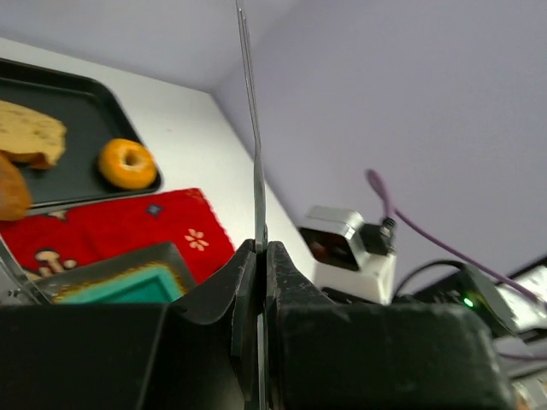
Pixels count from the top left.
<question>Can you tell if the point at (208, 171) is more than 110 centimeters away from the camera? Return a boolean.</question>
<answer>false</answer>
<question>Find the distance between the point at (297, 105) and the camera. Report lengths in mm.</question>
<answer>Estimated at 886 millimeters.</answer>
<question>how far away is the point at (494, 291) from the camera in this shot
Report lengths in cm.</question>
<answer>The point at (494, 291) sits about 25.0 centimeters away.</answer>
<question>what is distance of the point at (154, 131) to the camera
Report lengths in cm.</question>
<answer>67.6 centimeters.</answer>
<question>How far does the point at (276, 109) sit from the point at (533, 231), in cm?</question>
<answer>Just about 66.6 centimeters.</answer>
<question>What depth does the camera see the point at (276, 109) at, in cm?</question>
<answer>Its depth is about 91.4 centimeters.</answer>
